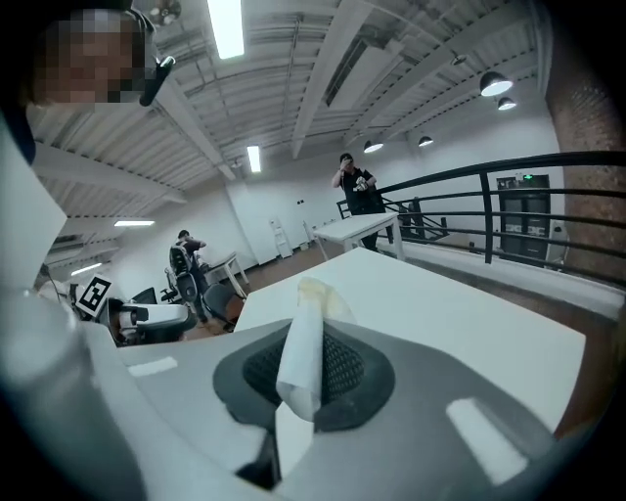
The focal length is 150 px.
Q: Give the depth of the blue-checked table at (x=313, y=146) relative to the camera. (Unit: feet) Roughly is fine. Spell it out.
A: blue-checked table not visible
Q: Which has more distance from the camera: the table at (x=440, y=314) or the spot at pixel (x=376, y=125)?
A: the spot at pixel (x=376, y=125)
Q: Depth comparison between the person at (x=354, y=186) and the spot at pixel (x=232, y=264): which is farther?
A: the spot at pixel (x=232, y=264)
Q: For the log: distance between the spot at pixel (x=345, y=279) and the spot at pixel (x=394, y=142)? (Unit: feet) Roughly is fine. Spell it out.
A: nineteen feet
